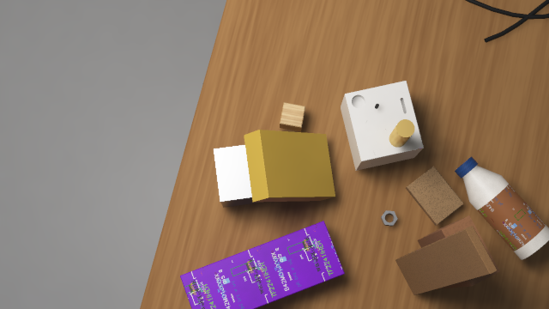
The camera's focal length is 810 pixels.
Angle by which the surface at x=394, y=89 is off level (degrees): 0°
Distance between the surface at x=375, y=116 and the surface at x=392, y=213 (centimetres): 13.8 cm
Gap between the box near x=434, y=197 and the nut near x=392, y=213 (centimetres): 3.4 cm
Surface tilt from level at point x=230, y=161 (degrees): 0°
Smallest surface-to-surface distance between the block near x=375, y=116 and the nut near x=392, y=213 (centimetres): 6.3 cm
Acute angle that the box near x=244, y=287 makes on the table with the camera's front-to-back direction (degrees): 70°
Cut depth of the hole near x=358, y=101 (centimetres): 0.8 cm
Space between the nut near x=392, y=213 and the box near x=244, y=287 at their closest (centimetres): 7.6 cm
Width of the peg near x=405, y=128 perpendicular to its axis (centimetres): 2.2 cm
